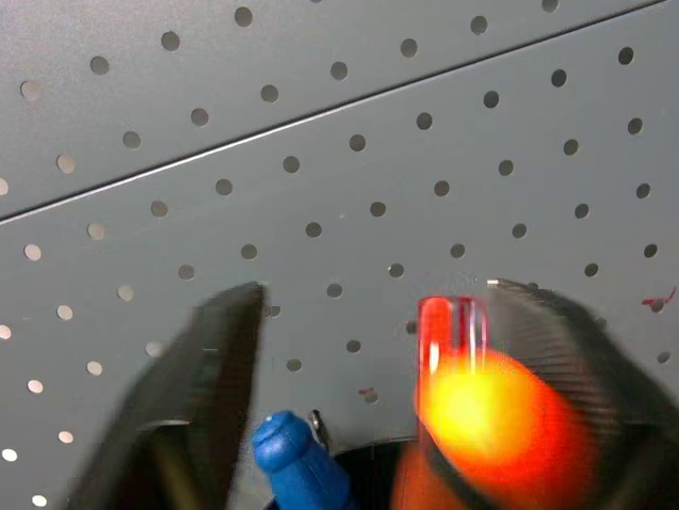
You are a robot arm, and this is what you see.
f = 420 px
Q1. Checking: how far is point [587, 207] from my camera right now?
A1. 0.195 m

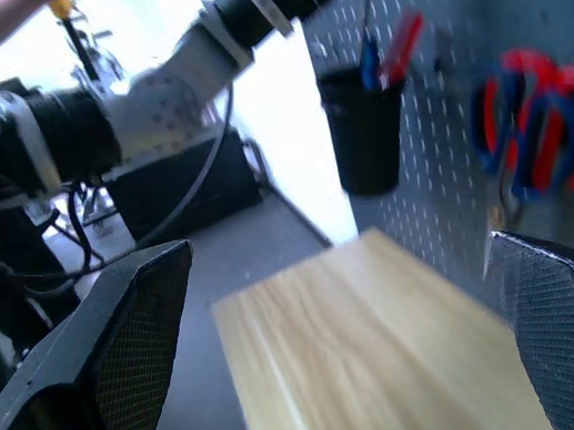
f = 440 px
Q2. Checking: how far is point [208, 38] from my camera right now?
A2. 0.314 m

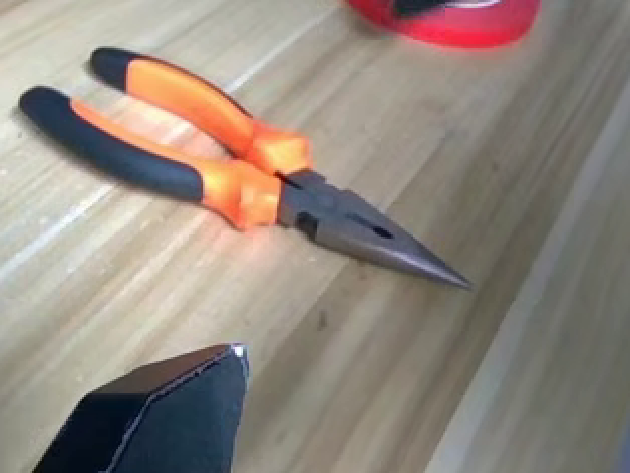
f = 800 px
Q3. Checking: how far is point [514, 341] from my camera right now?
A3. 0.263 m

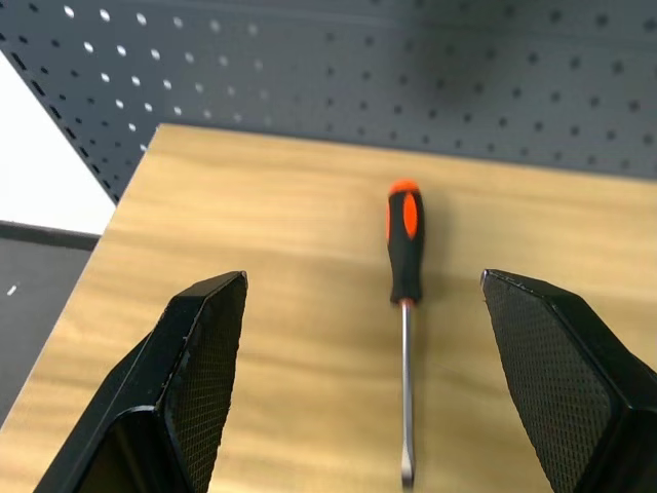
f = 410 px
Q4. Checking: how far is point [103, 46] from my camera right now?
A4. 0.310 m

